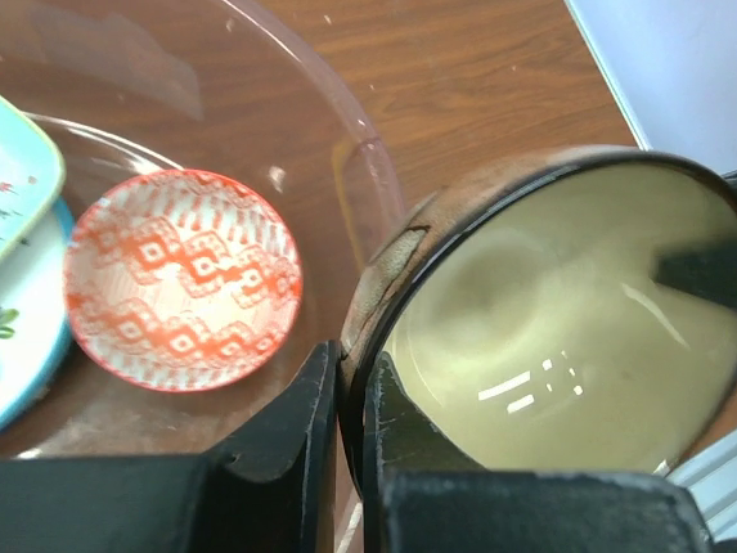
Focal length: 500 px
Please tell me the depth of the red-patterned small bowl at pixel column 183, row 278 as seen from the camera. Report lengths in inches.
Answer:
12.1 inches.
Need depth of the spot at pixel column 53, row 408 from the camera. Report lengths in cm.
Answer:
31.8 centimeters.
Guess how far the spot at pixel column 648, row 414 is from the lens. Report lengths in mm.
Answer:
173 millimeters.
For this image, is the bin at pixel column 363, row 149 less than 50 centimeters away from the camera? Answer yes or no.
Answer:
Yes.
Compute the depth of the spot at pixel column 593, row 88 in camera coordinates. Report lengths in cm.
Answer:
50.3 centimeters.
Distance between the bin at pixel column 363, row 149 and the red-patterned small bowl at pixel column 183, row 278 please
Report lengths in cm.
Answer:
14.4 centimeters.
